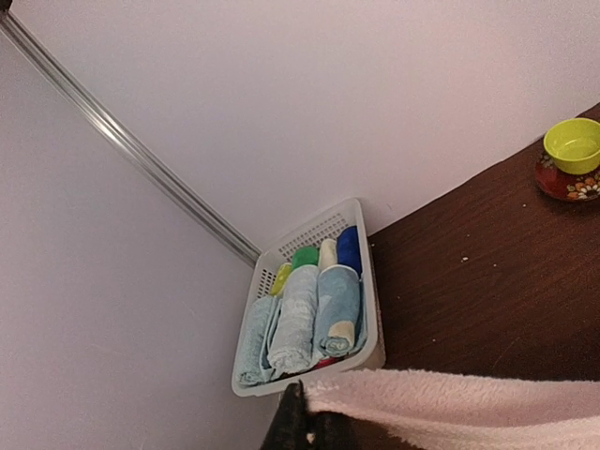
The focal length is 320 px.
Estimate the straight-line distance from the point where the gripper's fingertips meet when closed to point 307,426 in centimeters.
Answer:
2.1

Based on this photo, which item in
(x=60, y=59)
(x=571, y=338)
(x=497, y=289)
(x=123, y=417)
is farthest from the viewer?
(x=60, y=59)

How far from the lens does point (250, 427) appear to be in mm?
467

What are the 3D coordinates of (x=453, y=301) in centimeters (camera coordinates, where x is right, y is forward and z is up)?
(21.5, 42.8, -9.9)

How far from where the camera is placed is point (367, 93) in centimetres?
48.4

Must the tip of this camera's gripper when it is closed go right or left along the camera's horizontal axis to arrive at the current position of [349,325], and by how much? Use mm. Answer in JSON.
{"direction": "right", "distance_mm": 50}

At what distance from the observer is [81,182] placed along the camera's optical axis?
428 millimetres

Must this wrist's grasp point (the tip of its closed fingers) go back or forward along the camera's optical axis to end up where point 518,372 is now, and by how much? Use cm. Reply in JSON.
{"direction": "forward", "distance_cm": 20.0}

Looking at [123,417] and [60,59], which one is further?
[60,59]

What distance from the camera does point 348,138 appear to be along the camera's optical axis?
0.538 m

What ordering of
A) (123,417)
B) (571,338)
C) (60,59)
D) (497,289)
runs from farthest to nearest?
(60,59), (497,289), (123,417), (571,338)

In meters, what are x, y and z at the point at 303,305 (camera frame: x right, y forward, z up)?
(-0.007, 0.462, -0.105)

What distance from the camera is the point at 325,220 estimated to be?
63.0 cm

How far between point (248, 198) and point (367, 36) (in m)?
0.382

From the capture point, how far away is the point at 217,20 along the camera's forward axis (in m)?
0.412

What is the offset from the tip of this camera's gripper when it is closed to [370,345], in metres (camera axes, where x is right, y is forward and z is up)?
(0.072, 0.257, -0.077)

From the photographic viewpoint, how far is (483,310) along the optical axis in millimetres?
383

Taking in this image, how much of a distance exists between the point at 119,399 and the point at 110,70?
0.553 m

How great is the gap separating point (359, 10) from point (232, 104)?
26.4cm

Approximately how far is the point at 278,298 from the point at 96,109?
508 mm

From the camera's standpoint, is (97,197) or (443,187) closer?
(97,197)

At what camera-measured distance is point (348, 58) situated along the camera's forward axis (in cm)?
44.9

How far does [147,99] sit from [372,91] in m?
0.405

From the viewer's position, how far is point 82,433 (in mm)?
263

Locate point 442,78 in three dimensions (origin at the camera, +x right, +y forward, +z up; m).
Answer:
(0.223, 0.453, 0.261)

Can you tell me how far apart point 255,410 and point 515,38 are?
2.590 ft

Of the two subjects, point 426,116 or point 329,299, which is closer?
point 329,299
